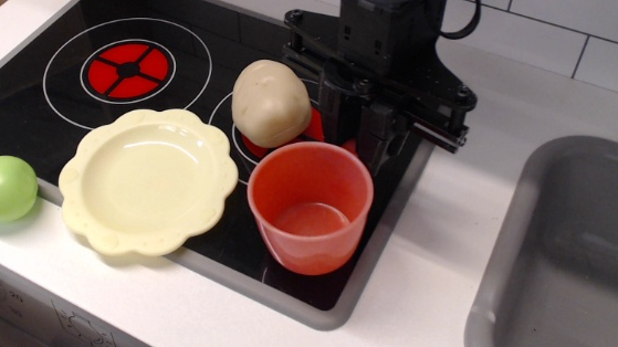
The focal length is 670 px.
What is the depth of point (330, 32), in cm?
32.1
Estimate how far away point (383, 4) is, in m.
0.274
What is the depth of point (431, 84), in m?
0.293
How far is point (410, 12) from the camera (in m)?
0.283
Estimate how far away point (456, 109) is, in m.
0.284
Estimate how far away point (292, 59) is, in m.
0.343
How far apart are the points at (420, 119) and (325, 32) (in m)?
0.061
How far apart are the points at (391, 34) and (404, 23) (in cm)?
0.8
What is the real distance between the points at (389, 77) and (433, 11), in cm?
3.7
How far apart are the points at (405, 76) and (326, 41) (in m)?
0.042
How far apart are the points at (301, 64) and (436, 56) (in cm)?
6.9
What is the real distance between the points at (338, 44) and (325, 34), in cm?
1.7
